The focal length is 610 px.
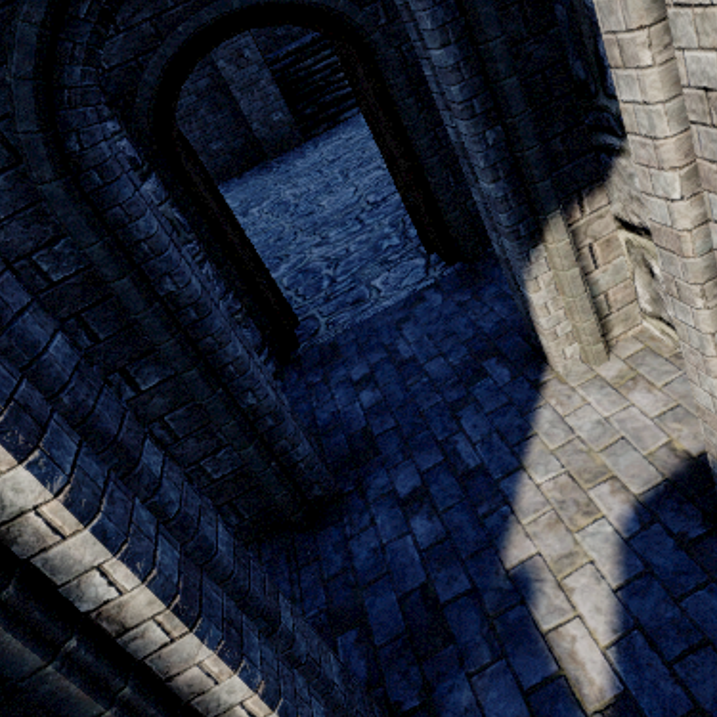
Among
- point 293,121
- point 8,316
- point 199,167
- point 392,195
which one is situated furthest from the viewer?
point 293,121

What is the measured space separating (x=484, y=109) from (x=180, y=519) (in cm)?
246

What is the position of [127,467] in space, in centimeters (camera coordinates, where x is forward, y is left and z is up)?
(176, 61, -29)

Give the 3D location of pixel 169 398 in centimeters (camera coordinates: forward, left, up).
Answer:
(352, 102, -20)

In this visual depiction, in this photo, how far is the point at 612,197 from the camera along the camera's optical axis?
3.42 metres

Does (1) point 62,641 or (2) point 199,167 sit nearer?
(1) point 62,641

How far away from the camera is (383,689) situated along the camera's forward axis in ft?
9.63

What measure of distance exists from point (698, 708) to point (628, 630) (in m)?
0.38

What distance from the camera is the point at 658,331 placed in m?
3.78

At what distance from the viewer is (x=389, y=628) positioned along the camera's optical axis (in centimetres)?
317

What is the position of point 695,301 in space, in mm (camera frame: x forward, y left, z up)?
(1931, -1130, 195)

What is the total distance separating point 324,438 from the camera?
15.4 ft

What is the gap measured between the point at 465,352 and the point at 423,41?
2308 mm

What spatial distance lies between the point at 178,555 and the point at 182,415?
1.99 metres

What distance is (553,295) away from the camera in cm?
370

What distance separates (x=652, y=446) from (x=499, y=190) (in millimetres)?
1636

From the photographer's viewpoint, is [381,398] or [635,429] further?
[381,398]

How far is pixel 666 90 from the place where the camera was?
156cm

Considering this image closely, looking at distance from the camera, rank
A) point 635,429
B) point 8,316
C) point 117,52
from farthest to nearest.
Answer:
point 117,52, point 635,429, point 8,316

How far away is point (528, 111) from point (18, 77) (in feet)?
7.69

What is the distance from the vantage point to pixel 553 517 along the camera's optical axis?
10.4 feet

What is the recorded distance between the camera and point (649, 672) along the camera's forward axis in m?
2.42

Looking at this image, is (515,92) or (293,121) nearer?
(515,92)
